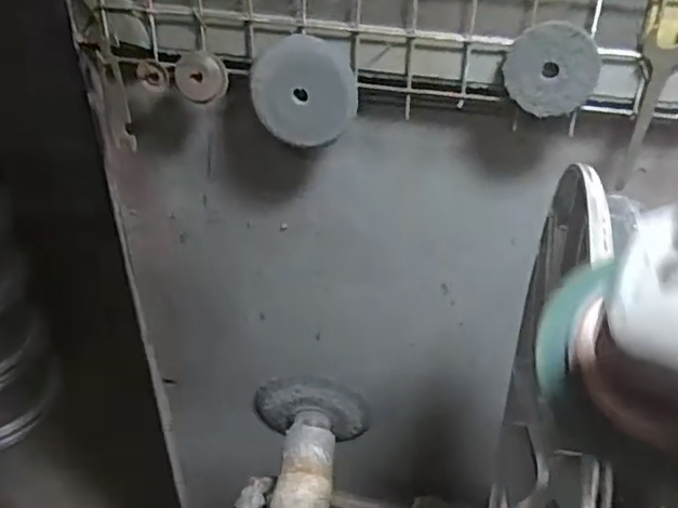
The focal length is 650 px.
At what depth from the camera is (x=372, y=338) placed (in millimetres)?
850

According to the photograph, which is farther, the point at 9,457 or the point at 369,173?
the point at 9,457

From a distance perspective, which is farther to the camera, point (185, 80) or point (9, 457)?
point (9, 457)

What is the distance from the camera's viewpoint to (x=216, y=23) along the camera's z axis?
63.9 cm

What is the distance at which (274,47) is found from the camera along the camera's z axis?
63.1 centimetres

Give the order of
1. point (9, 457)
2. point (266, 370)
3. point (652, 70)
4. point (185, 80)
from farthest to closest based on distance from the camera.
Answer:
point (9, 457) → point (266, 370) → point (185, 80) → point (652, 70)

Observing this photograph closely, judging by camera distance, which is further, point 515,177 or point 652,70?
point 515,177

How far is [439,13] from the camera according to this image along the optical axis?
58.9 cm

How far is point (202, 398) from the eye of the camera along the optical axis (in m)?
0.99

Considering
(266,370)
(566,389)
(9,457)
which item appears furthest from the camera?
(9,457)

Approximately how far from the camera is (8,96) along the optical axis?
2018 millimetres

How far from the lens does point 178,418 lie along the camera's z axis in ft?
3.33

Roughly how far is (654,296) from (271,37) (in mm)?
520

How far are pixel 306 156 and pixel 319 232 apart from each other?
11.3 cm

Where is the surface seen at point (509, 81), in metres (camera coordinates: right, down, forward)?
(0.155, -0.157, 0.586)

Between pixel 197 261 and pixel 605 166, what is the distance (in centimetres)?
49.9

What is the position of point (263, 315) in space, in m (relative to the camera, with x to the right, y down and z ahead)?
(-0.099, 0.081, 0.867)

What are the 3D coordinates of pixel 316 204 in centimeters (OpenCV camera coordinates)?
(-2.7, -5.8, 77.6)

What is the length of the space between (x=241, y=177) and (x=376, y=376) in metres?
0.32

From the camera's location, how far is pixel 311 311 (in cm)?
85.2

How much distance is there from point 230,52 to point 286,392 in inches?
14.65

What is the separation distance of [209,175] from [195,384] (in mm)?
351

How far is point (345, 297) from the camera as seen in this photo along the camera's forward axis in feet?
2.75
